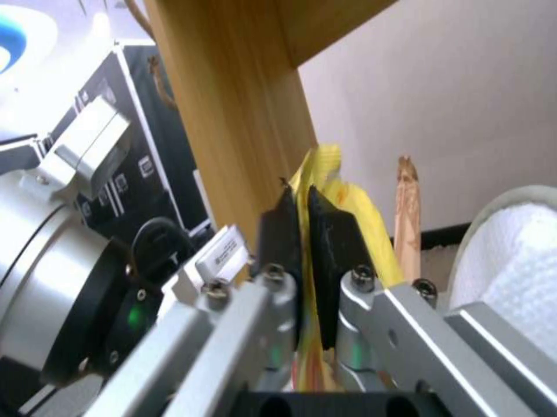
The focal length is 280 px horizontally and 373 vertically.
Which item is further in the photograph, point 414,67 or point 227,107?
point 414,67

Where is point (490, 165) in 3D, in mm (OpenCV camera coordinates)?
(624, -93, 836)

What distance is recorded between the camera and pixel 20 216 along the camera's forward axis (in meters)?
0.139

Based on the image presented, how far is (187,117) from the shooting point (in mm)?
444

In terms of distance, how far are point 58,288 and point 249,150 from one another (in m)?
0.430

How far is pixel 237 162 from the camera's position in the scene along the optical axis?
51.7 cm

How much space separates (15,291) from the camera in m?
0.127

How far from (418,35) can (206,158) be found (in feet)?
2.404

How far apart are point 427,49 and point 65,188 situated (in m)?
0.949

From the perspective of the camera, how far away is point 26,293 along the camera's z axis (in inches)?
5.13

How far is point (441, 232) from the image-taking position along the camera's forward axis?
3.086 ft

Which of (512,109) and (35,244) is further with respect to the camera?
(512,109)

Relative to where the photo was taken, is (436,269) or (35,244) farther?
(436,269)

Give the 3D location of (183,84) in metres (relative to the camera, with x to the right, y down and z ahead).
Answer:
(-0.154, -0.144, 0.439)

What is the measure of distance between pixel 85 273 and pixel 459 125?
3.205 feet

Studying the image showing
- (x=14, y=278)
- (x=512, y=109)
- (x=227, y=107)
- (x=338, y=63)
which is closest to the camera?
(x=14, y=278)

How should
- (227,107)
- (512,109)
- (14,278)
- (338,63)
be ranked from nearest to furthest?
1. (14,278)
2. (227,107)
3. (512,109)
4. (338,63)

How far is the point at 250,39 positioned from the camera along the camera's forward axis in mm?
583

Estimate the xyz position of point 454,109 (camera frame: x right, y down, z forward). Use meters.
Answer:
(0.521, -0.221, 0.847)

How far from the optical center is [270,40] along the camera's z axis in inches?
25.26

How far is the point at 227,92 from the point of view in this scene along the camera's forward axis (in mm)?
518

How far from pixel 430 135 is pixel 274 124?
0.558 meters

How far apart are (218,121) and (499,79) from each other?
786 mm
